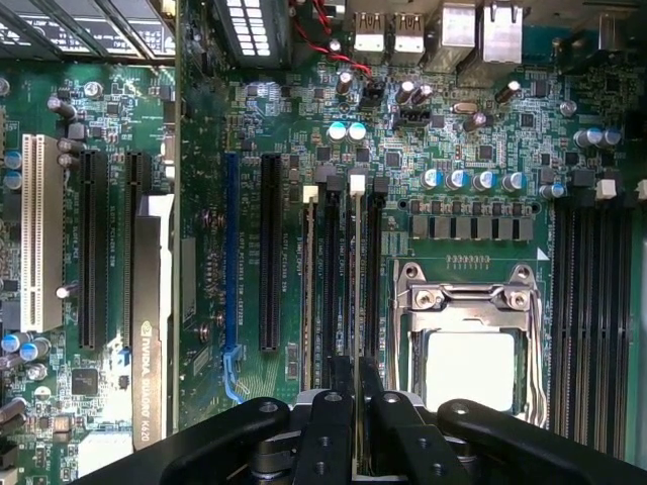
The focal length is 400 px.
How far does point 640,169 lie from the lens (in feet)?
0.652

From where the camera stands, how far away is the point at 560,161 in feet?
0.644

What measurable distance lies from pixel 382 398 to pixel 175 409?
2.44 inches

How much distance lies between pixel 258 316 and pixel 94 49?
5.57 inches

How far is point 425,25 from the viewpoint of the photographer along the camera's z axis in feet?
0.590

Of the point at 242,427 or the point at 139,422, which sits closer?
the point at 242,427

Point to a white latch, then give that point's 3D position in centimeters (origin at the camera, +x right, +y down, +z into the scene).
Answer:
[357,184], at (1.5, -2.7, 17.2)

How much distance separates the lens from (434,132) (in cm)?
19.3

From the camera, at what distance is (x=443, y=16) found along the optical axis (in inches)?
6.47

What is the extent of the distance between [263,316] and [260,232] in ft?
0.129

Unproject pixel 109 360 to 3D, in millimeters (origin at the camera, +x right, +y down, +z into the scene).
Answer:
(-101, 54, 187)

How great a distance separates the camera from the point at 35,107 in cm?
18.3

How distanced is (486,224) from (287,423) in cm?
13.5

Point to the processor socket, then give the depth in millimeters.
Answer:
[470,338], 188 millimeters

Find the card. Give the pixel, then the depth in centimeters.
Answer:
(150, 333), 11.9 centimeters

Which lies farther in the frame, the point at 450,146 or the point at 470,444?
the point at 450,146

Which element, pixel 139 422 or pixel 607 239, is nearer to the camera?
pixel 139 422

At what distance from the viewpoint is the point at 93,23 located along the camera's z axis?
184 millimetres

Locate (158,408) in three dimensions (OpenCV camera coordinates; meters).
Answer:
(-0.049, 0.049, 0.119)

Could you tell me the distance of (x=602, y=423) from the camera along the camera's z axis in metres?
0.198
